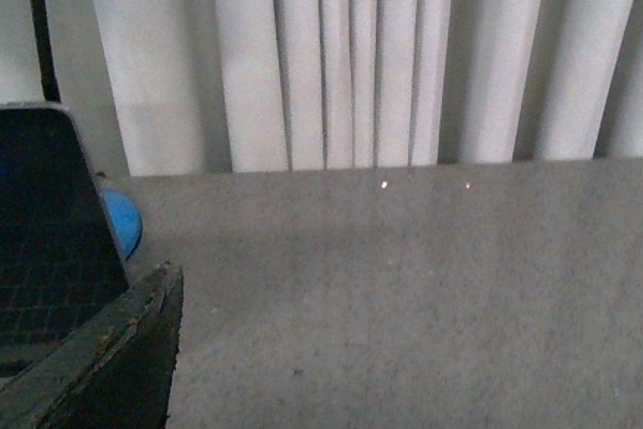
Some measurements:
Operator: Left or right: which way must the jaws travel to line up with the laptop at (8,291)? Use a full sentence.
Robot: The laptop at (8,291) lies to the gripper's left.
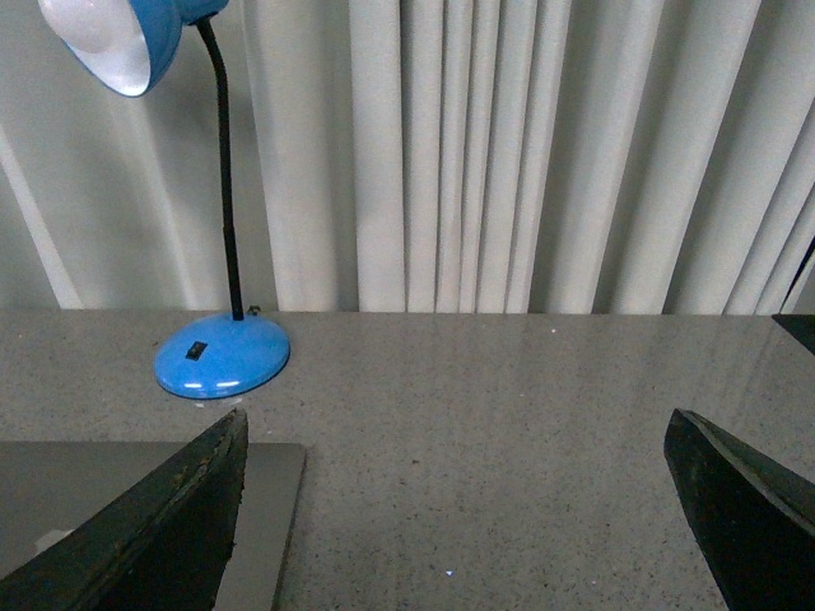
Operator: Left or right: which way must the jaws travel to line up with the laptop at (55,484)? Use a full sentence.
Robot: The laptop at (55,484) lies to the gripper's left.
